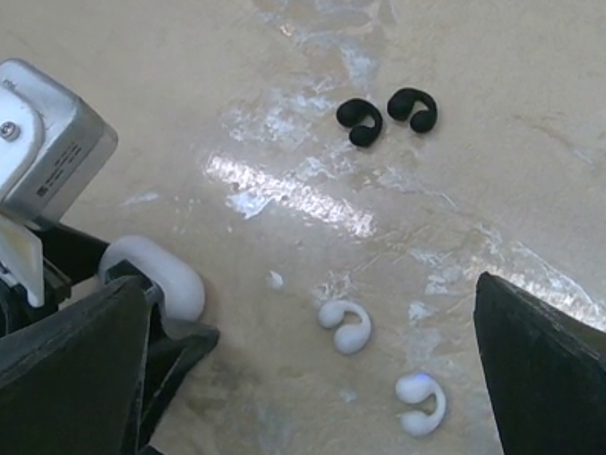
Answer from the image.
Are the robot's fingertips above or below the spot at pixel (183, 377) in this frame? above
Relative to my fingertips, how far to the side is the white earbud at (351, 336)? 1.9 cm to the right
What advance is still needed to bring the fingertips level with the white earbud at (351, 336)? 6.0 cm
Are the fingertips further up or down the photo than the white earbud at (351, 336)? up
